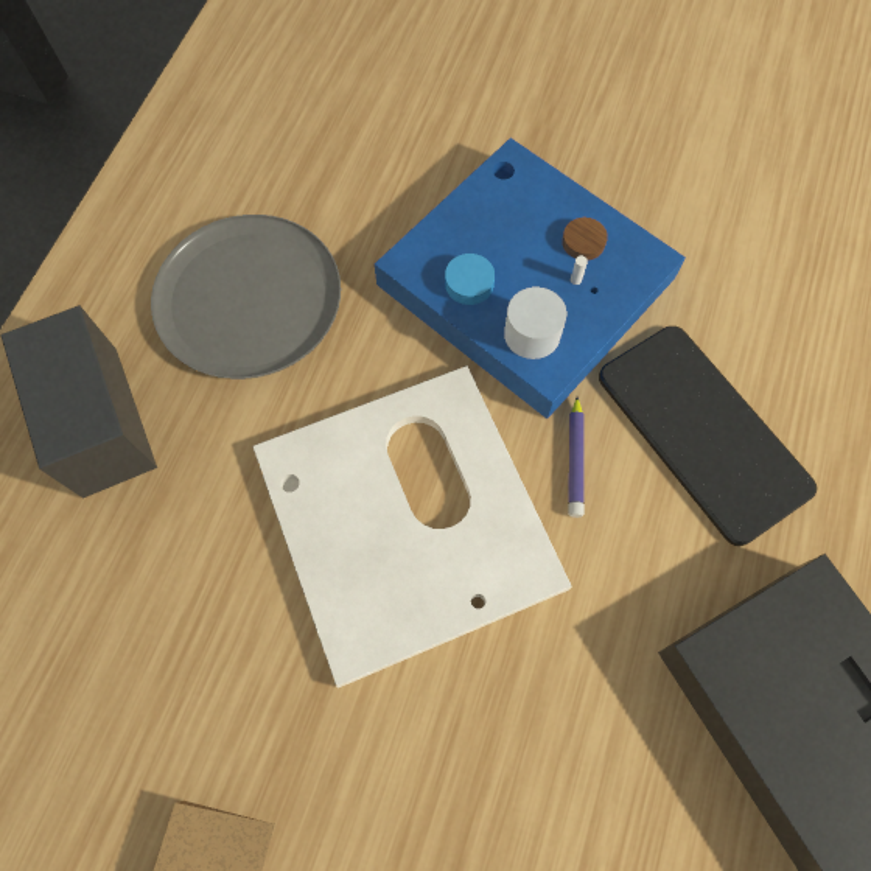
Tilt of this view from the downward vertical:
21 degrees
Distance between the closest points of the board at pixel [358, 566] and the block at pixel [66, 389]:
6.7 cm
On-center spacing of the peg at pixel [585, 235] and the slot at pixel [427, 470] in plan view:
20.1 cm
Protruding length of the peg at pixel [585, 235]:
0.8 cm
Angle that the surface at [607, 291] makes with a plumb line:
90 degrees
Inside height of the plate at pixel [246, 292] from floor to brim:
0.8 cm
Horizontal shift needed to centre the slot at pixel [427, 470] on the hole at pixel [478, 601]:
9.1 cm
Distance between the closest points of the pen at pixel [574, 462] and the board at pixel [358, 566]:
2.0 cm
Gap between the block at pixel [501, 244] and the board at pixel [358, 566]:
1.0 cm
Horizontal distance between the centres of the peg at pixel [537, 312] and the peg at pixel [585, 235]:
8.4 cm
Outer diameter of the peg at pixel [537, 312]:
3.8 cm
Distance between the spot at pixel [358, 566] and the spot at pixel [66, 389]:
21.1 cm
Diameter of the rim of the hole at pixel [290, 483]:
1.2 cm
